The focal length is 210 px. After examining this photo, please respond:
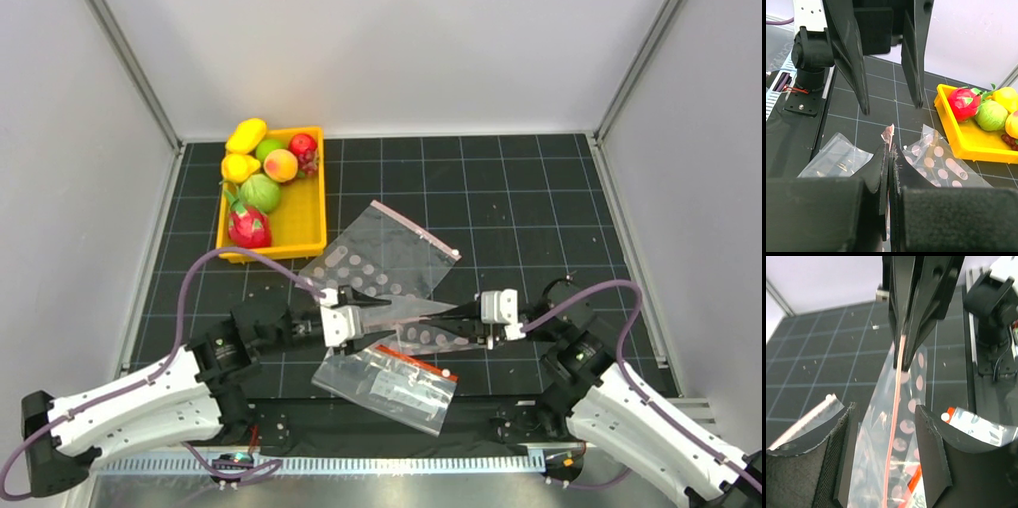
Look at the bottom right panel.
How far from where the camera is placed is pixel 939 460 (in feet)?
0.260

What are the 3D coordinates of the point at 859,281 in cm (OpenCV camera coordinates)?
(-11.6, -35.6, 72.8)

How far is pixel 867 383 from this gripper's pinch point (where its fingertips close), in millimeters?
366

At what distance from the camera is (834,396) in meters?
0.514

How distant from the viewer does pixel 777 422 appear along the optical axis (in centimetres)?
52.1

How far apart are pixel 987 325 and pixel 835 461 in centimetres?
39.9

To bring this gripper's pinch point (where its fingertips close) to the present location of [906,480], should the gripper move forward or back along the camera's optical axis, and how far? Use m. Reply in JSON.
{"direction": "forward", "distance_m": 0.206}

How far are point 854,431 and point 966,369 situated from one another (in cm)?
37.4

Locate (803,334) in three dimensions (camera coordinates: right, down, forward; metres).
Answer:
(-0.312, -0.168, 0.723)

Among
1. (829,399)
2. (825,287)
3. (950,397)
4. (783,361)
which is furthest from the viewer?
(825,287)

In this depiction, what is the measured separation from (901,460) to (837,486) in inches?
11.61

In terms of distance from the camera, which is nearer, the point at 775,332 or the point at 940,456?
the point at 940,456

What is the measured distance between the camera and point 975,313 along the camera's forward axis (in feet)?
1.260

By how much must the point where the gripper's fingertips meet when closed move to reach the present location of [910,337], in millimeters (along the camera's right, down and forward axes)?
(19, -55, 18)

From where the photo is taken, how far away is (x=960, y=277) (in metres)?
0.659

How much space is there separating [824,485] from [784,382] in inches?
23.89

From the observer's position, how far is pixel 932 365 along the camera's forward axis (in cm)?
48.4

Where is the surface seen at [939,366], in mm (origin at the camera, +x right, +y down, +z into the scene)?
(110, -36, 477)

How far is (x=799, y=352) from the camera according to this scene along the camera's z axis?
668mm

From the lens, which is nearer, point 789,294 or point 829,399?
point 829,399

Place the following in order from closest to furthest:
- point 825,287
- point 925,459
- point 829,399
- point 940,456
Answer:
point 940,456 < point 925,459 < point 829,399 < point 825,287

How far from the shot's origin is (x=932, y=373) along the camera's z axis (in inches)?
18.56

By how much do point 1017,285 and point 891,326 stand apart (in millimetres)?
273

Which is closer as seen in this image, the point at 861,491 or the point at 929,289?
the point at 929,289

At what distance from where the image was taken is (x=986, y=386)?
413mm

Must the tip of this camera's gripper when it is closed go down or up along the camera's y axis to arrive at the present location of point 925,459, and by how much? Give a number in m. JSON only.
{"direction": "down", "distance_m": 0.021}

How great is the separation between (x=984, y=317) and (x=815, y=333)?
1.788 feet
